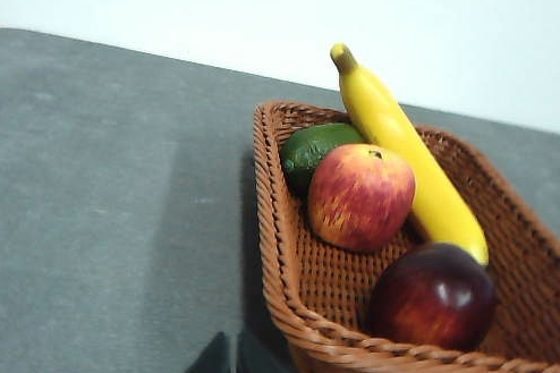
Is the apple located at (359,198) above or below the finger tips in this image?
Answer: above
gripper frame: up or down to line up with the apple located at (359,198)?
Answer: down
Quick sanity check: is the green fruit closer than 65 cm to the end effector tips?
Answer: yes
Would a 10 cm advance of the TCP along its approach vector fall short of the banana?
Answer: yes
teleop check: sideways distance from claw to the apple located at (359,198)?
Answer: right 7.9 cm
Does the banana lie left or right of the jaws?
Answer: right
